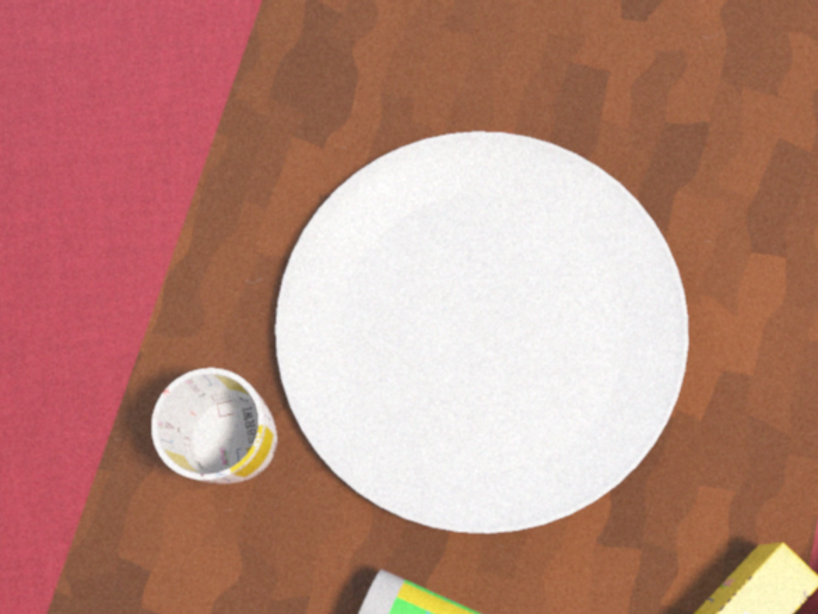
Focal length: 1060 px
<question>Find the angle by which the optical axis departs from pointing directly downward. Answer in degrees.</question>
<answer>15°</answer>
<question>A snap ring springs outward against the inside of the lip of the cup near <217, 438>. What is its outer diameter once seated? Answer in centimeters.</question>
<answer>6 centimetres</answer>
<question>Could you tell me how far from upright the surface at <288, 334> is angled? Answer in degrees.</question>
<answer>58°</answer>
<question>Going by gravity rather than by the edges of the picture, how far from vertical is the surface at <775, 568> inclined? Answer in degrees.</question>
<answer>90°</answer>
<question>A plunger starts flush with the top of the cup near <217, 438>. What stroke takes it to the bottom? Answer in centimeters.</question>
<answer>6 centimetres</answer>
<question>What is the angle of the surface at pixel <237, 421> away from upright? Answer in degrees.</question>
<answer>90°</answer>
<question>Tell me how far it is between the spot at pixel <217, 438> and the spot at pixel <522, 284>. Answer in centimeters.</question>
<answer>21 centimetres</answer>
